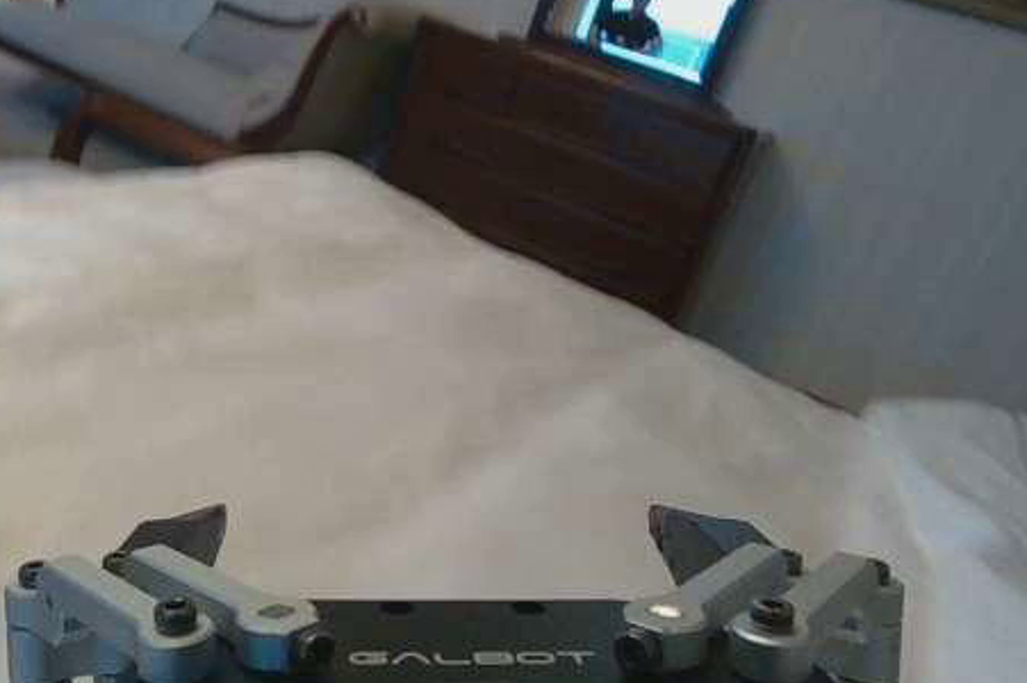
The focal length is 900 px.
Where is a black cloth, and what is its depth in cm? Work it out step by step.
Location: (627, 28)
Edges: (602, 30), (659, 30)
Size in pixels = 659 - 602 = 57 px
Actual size ~ 19.6 cm
Depth = focal length * actual size / size in pixels = 900 * 19.6 / 57 = 309.5 cm
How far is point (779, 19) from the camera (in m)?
2.935
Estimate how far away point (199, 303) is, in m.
0.853
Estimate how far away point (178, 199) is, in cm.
116.0
